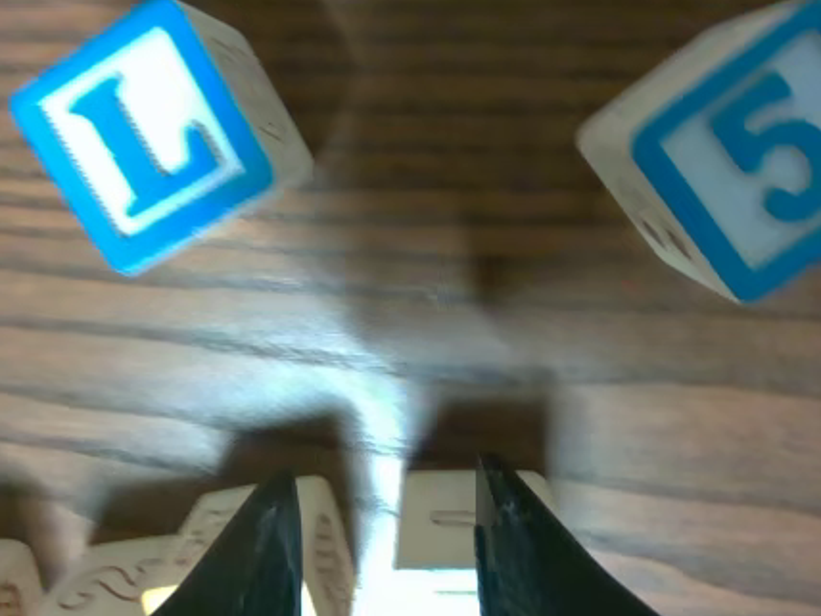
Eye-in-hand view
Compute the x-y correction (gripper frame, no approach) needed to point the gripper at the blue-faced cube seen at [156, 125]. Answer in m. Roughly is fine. left by 0.03; up by 0.06
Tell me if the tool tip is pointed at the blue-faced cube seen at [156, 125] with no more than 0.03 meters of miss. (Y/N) N
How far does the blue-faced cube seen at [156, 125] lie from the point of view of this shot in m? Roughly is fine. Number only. 0.09
